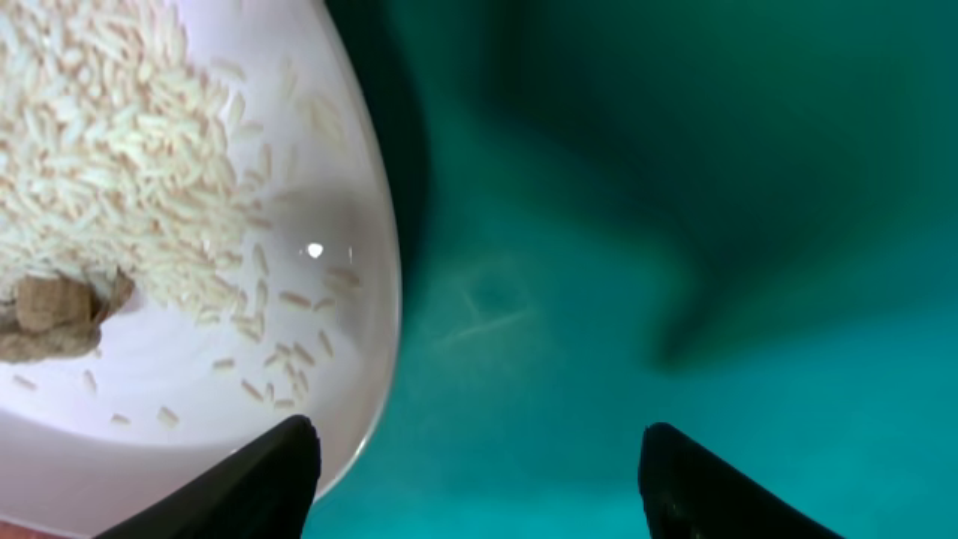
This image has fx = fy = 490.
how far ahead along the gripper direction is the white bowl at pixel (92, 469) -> 2.8 centimeters in the pointing direction.
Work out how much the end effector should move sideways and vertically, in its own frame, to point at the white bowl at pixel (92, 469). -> Shift 11.1 centimeters left and 4.0 centimeters down.
